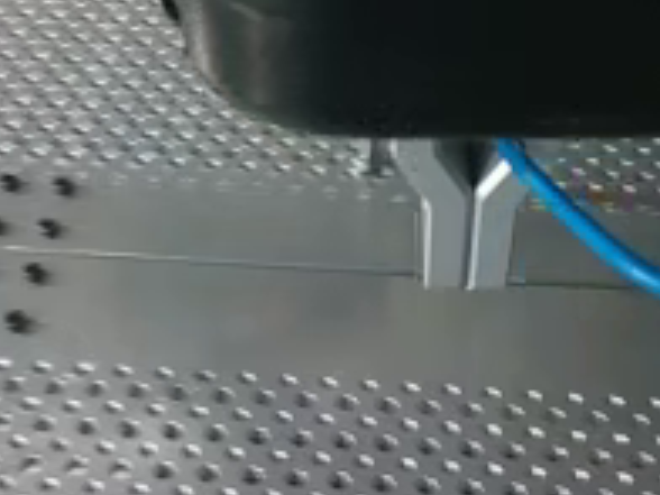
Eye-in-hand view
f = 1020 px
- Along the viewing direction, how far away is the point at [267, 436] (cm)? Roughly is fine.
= 48
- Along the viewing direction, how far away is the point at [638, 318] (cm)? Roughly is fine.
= 52
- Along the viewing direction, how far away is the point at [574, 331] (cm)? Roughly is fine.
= 52
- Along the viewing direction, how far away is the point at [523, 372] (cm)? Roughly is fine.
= 50
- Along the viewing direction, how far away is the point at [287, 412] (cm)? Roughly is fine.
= 49
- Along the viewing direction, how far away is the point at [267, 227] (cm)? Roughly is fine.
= 56
